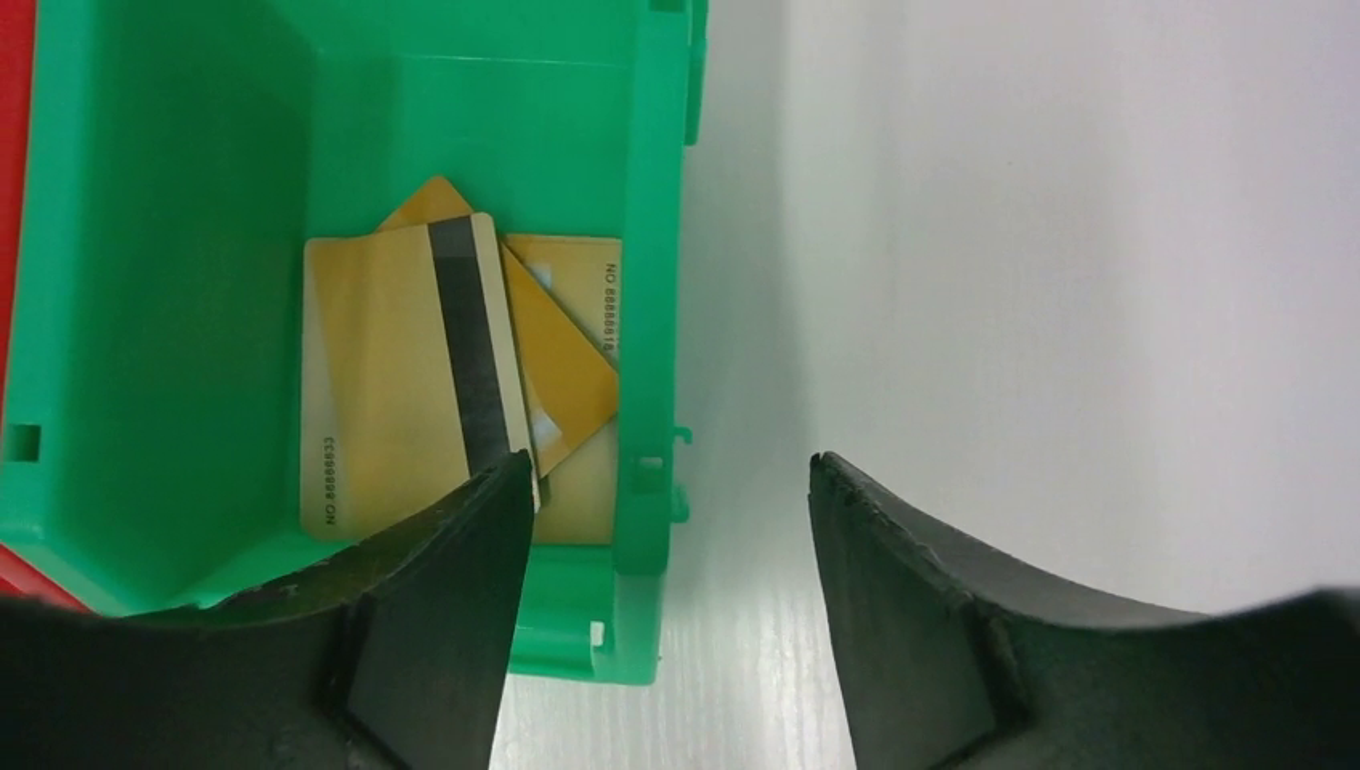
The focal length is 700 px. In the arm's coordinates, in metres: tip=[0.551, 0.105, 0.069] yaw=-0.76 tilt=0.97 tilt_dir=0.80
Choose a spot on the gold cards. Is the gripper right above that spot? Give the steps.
Gold cards: pixel (401, 385)
Where the gripper would land: (669, 465)
Error right in the image ~ -0.077 m
Error up in the image ~ 0.022 m
Image right, in the arm's axes = (cos(yaw), sin(yaw)) = (cos(-0.76), sin(-0.76)) = (0.725, -0.689)
Image up, in the arm's axes = (-sin(yaw), cos(yaw)) = (0.689, 0.725)
Move = error right * image right + error up * image up = -0.077 * (0.725, -0.689) + 0.022 * (0.689, 0.725) = (-0.041, 0.069) m
New position = tip + move = (0.551, 0.105) + (-0.041, 0.069) = (0.510, 0.174) m
Length of the move = sqrt((-0.041)**2 + 0.069**2) = 0.080 m
Lined up (within 0.02 m)? 0.080 >= 0.02, so no
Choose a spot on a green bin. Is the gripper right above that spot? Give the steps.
Green bin: pixel (161, 241)
Where the gripper would land: (669, 465)
Error right in the image ~ -0.110 m
Error up in the image ~ 0.049 m
Image right, in the arm's axes = (cos(yaw), sin(yaw)) = (cos(-0.76), sin(-0.76)) = (0.725, -0.689)
Image up, in the arm's axes = (-sin(yaw), cos(yaw)) = (0.689, 0.725)
Move = error right * image right + error up * image up = -0.110 * (0.725, -0.689) + 0.049 * (0.689, 0.725) = (-0.046, 0.111) m
New position = tip + move = (0.551, 0.105) + (-0.046, 0.111) = (0.505, 0.216) m
Length of the move = sqrt((-0.046)**2 + 0.111**2) = 0.120 m
Lined up (within 0.02 m)? 0.120 >= 0.02, so no
